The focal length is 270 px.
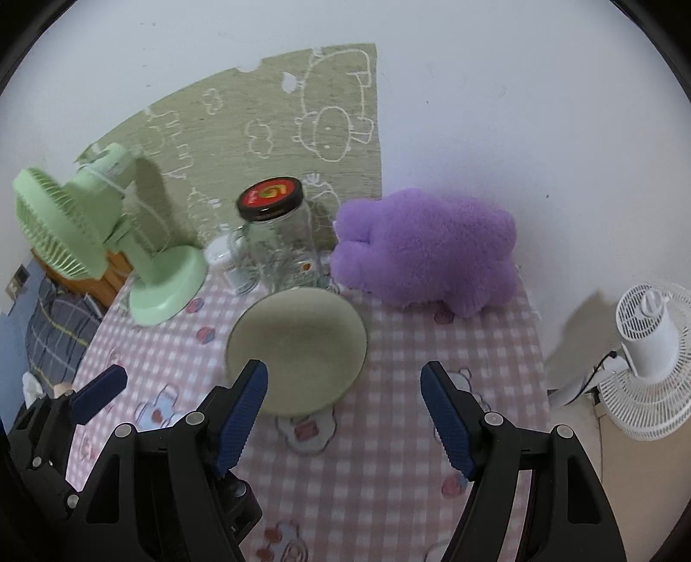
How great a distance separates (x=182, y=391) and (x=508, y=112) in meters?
0.50

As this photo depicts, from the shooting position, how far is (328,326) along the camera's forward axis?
0.25m

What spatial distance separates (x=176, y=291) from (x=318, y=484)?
33.1cm

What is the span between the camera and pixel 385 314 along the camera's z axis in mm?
309

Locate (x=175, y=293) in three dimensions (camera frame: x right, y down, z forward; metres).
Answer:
(-0.256, -0.005, 0.349)

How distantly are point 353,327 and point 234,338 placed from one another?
0.358ft

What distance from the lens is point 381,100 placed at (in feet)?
0.73

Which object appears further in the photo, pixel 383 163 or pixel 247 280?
pixel 247 280

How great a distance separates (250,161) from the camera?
304 millimetres

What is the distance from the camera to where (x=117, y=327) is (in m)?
0.34

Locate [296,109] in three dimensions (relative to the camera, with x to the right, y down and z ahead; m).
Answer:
(-0.052, -0.211, 0.243)

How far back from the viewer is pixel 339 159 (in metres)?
0.29

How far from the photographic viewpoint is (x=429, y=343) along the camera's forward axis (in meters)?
0.28

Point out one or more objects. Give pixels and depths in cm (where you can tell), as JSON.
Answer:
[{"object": "jar mug", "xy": [277, 234], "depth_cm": 25.2}, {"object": "white fan", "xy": [647, 355]}, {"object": "bowl", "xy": [298, 350], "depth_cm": 25.6}, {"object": "plush toy", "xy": [427, 251], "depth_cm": 25.8}]

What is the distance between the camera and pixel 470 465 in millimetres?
61

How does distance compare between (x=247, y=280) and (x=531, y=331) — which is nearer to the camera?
(x=531, y=331)

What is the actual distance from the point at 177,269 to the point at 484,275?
1.452 ft

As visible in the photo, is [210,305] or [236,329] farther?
[210,305]
